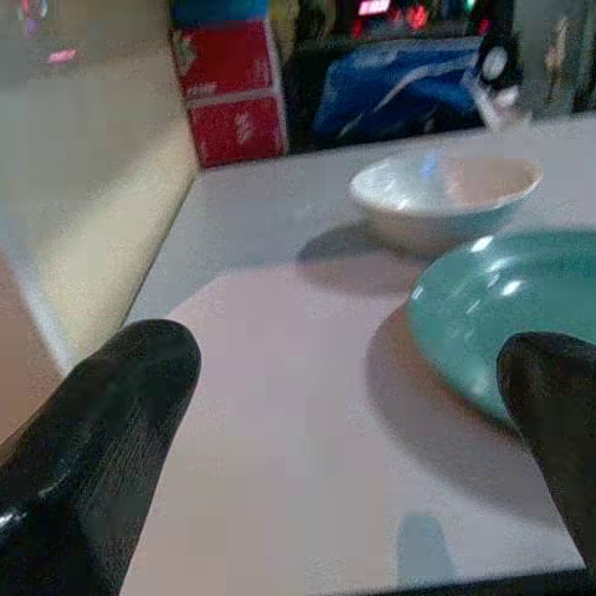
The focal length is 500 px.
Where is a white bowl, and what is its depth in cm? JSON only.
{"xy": [397, 193], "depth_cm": 49.6}
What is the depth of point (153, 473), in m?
0.081
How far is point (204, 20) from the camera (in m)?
0.782
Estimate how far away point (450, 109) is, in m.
0.859
